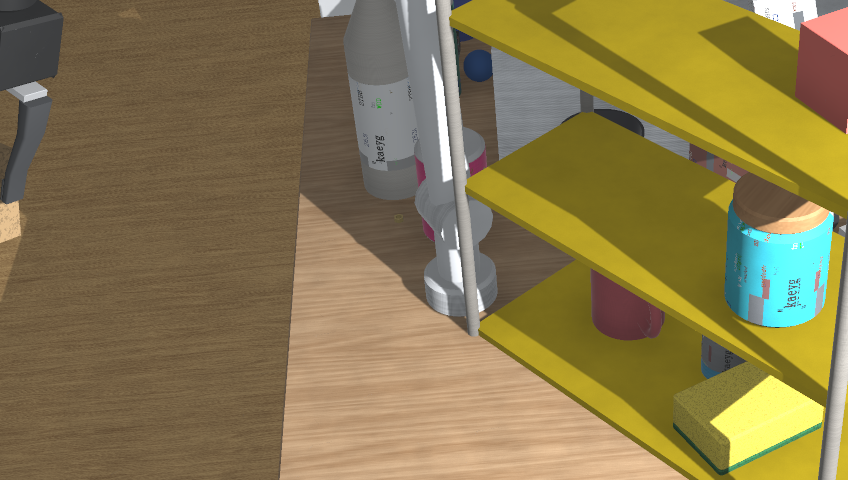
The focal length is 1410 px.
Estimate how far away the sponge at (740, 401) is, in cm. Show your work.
Physical size ≈ 8.0 cm
Opposite edges: (726, 370), (765, 453)
Size in the image = sqrt((765 - 726)^2 + (453 - 370)^2) = 92 px
Distance from the camera = focal length * physical size / size in the image = 1410 * 8.0 / 92 = 122.6 cm
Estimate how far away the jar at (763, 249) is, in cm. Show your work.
Physical size ≈ 7.4 cm
Opposite edges: (727, 246), (829, 257)
Size in the image = sqrt((829 - 727)^2 + (257 - 246)^2) = 103 px
Distance from the camera = focal length * physical size / size in the image = 1410 * 7.4 / 103 = 101.3 cm
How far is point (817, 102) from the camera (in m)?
1.00
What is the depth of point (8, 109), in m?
3.37
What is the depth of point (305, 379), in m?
1.36
